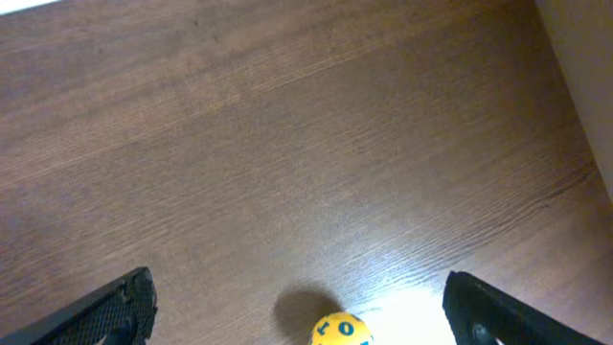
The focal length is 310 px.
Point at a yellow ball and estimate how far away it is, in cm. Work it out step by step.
Position in the image: (341, 330)
Endpoints: (314, 328), (367, 328)
Size in pixels = 367 − 314 = 53 px
True size ≈ 5.2 cm
Distance = focal length × true size ÷ size in pixels = 310 × 5.2 ÷ 53 = 30.4 cm
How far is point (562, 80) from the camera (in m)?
0.427
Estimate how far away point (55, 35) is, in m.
0.295
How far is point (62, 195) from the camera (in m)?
0.288
